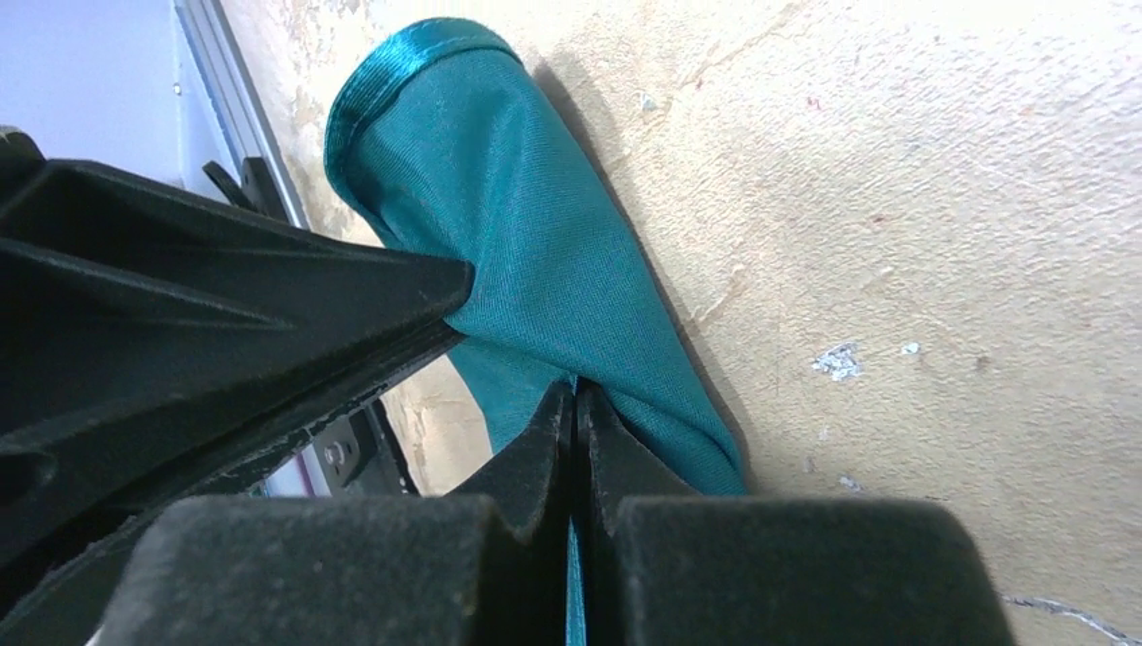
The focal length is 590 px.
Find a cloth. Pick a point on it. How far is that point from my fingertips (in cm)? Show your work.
Where the fingertips would meet: at (575, 392), depth ≈ 15.0 cm
Cloth: at (458, 164), depth ≈ 12.7 cm
Ahead = object depth − fingertip depth = 12.7 − 15.0 = -2.3 cm
Right of the fingertips ≈ -2.5 cm
Down from the fingertips ≈ -5.2 cm
Straight-line distance = √(ahead² + right² + down²) = √((-2.3)² + (-2.5)² + (-5.2)²) = 6.2 cm
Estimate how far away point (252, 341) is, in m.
0.105
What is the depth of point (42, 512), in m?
0.080
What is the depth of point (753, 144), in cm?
10.4
